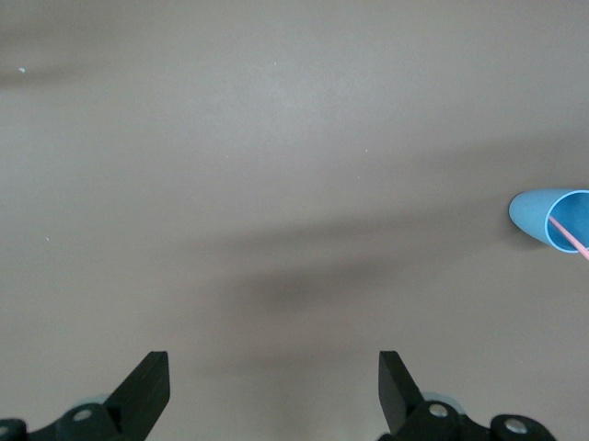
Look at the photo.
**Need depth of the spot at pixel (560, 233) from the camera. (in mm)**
~488 millimetres

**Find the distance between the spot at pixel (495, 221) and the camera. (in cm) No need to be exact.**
~54 centimetres

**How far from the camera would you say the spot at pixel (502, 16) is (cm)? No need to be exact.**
~48 centimetres

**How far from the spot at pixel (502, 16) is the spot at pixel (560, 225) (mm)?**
~293 millimetres

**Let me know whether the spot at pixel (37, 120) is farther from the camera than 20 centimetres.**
yes

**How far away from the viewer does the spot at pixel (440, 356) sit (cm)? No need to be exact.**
~58 centimetres

